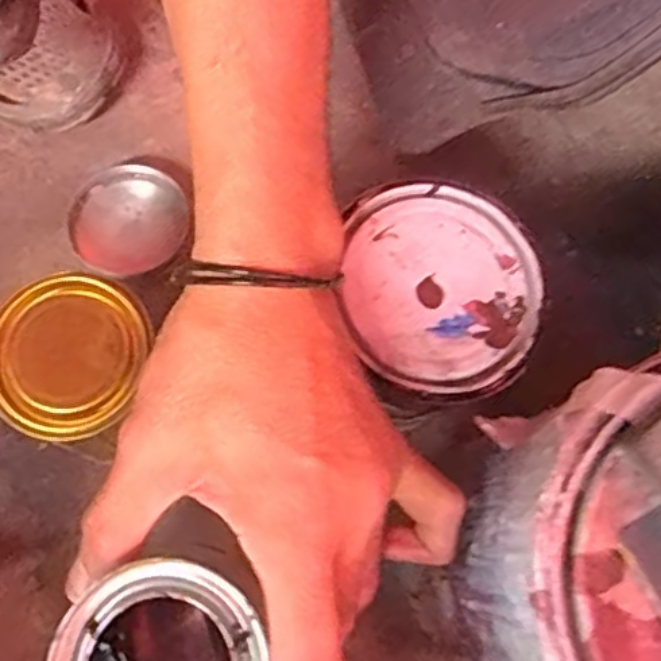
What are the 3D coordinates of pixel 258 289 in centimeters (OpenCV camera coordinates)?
(-2.5, -1.4, 25.7)

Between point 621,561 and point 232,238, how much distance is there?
0.516ft

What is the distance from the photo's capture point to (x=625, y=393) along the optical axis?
0.26m

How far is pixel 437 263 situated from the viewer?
1.126 feet

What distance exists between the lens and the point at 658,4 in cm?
29.9

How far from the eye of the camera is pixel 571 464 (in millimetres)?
249

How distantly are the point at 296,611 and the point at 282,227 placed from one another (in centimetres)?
12.2

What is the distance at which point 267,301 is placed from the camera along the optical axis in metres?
0.26

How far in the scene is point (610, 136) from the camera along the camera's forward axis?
20.31 inches

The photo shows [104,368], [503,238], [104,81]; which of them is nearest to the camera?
[104,368]

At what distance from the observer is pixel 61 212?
46.5 centimetres

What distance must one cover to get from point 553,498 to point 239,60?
6.86 inches

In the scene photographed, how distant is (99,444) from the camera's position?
0.42m

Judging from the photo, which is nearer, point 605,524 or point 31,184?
point 605,524

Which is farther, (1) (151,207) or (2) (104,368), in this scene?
(1) (151,207)

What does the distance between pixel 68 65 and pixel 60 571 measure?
0.970 ft

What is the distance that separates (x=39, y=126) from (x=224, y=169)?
27.5 cm

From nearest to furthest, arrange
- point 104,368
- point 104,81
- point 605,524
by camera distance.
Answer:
point 605,524 → point 104,368 → point 104,81

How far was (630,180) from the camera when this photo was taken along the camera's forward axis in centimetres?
49.3

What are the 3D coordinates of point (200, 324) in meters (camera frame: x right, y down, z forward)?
(-0.044, -0.002, 0.256)

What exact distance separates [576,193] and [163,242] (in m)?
0.27

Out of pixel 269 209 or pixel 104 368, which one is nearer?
pixel 269 209

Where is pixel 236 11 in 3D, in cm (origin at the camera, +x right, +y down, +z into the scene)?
(-3.1, -10.8, 24.7)
